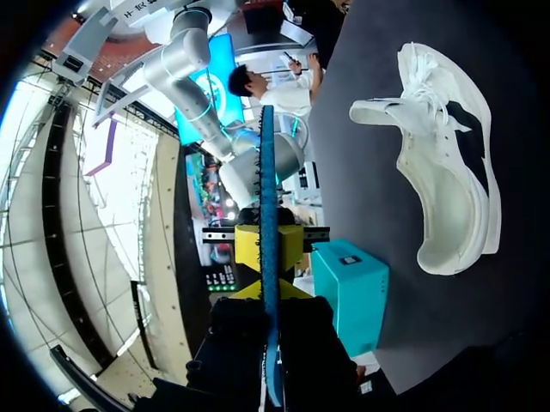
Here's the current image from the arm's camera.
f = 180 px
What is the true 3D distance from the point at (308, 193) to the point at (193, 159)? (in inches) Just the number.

203.5

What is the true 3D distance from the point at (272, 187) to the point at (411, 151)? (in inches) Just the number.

6.6

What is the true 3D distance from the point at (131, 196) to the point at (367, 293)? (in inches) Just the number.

225.2

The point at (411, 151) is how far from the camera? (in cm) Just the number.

14.3

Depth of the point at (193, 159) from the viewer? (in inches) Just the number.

229.2

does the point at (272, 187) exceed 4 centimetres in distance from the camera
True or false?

True

